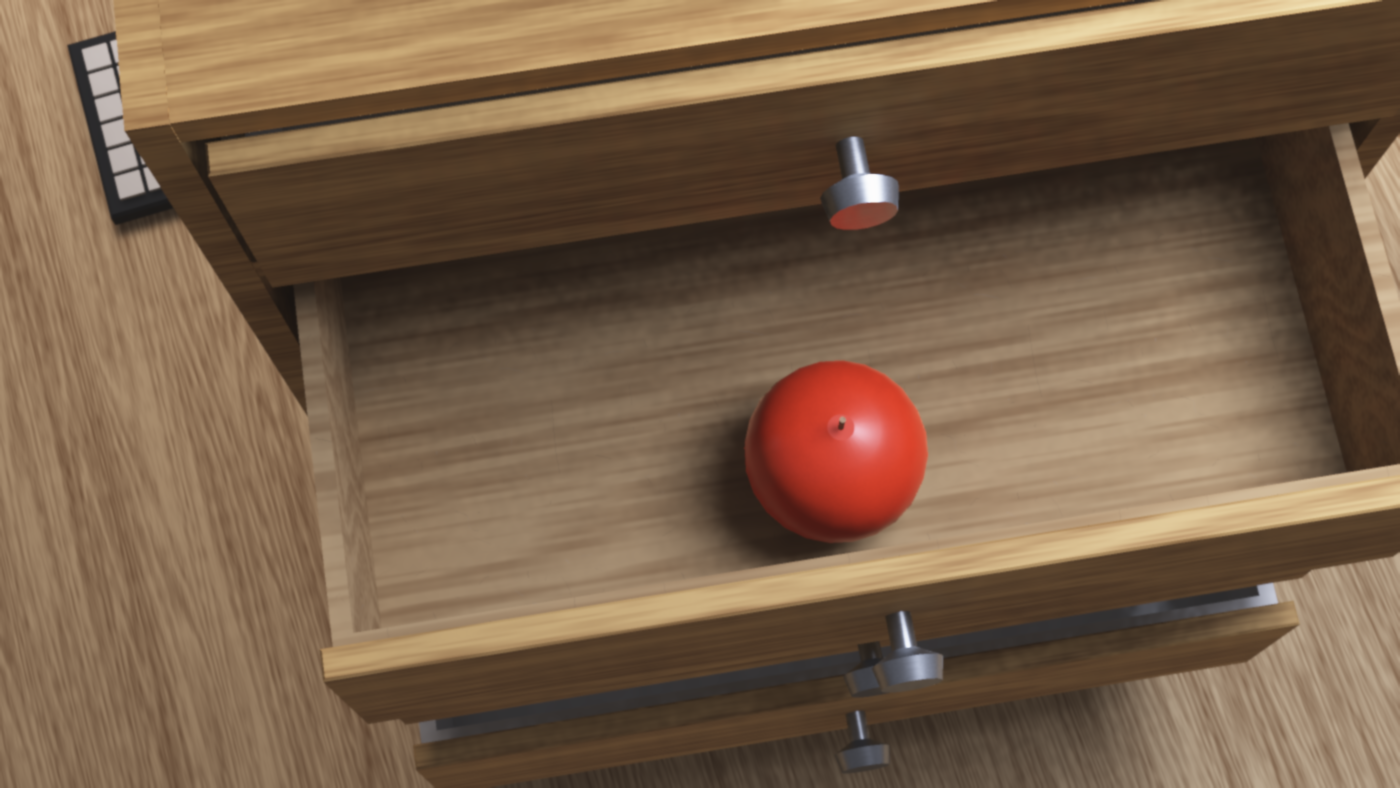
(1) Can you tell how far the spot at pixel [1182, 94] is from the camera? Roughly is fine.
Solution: I'd say 0.7 metres.
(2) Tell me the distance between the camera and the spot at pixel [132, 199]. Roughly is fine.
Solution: Somewhere near 1.3 metres.
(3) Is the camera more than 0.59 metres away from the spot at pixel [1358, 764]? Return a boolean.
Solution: True
